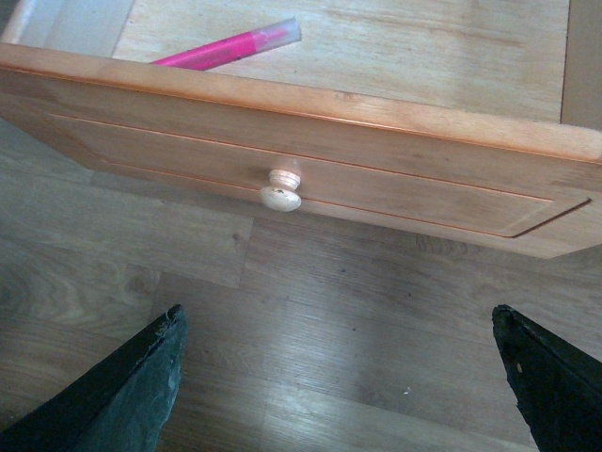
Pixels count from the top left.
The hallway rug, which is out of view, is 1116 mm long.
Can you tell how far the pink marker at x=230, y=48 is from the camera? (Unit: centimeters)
Roughly 27.4 centimeters.
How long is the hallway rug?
1116 mm
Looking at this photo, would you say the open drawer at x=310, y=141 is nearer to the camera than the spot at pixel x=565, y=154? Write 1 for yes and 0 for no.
0
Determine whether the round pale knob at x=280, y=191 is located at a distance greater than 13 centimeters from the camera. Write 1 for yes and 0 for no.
1
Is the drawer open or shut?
The drawer is open.
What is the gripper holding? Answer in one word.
Nothing
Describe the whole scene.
A wooden drawer with a round pale knob is pulled out above a grey-brown wood-look floor, and a pink pen-like item with a translucent cap lies inside it. Two dark gripper fingers reach in from the lower corners with empty space between them.
